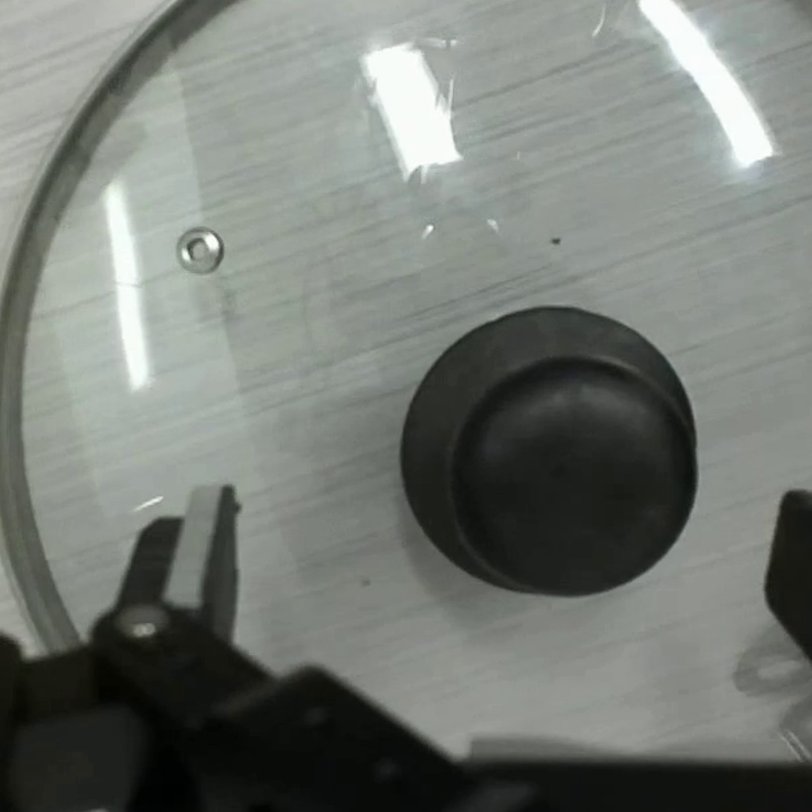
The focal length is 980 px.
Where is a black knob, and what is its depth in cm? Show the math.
Position in the image: (548, 426)
Endpoints: (542, 592), (556, 309)
Span in the image = √((556 - 542)² + (592 - 309)²) = 283 px
Actual span ≈ 5.6 cm
Depth = focal length × actual span / span in the image = 980 × 5.6 / 283 = 19.4 cm
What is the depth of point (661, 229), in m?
0.234
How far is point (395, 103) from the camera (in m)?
0.231
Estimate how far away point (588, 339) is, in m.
0.187
